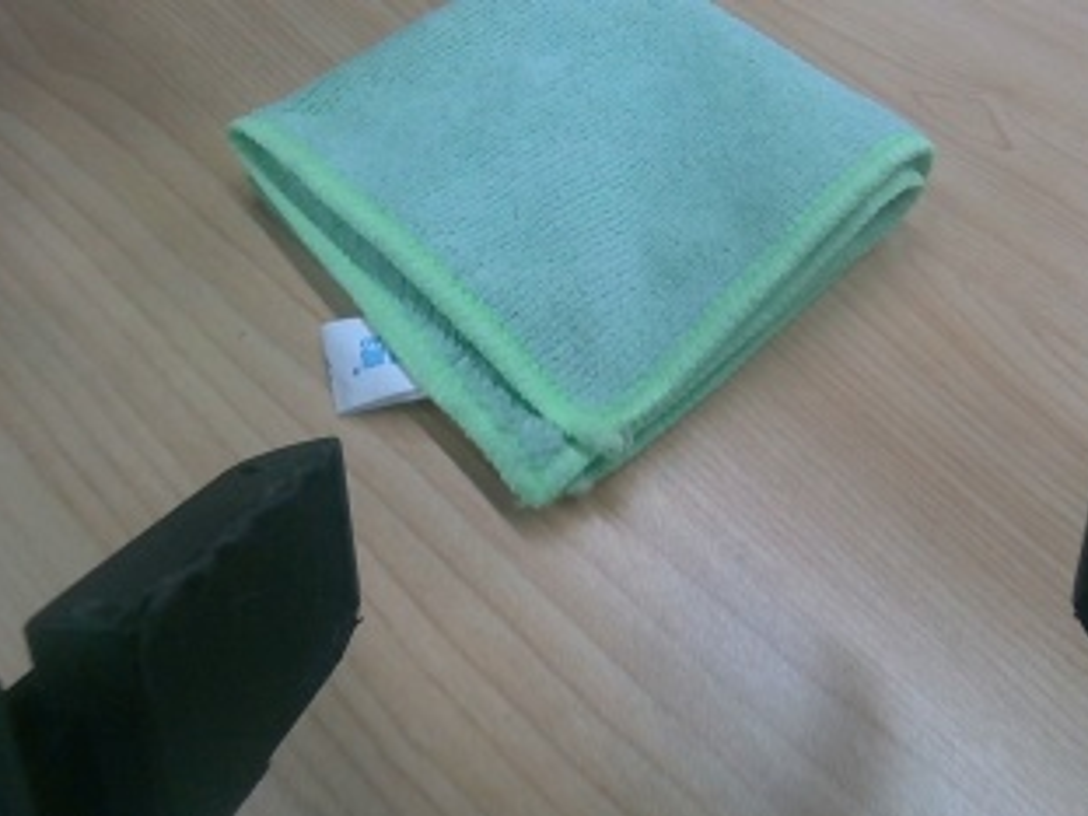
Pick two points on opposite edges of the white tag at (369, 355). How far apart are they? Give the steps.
Real size ≈ 2.0 cm
Edge pixels: (362, 319), (380, 409)
Size in the image = √((380 − 362)² + (409 − 319)²) = 92 px
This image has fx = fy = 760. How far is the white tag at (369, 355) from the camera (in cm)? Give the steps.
Depth = focal length × real size ÷ size in the image = 760 × 2.0 ÷ 92 = 16.5 cm
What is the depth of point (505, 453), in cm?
14.7
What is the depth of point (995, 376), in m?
0.174
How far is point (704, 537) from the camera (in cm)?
15.4
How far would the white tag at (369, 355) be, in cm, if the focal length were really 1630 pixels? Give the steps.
Depth = focal length × real size ÷ size in the image = 1630 × 2.0 ÷ 92 = 35.4 cm
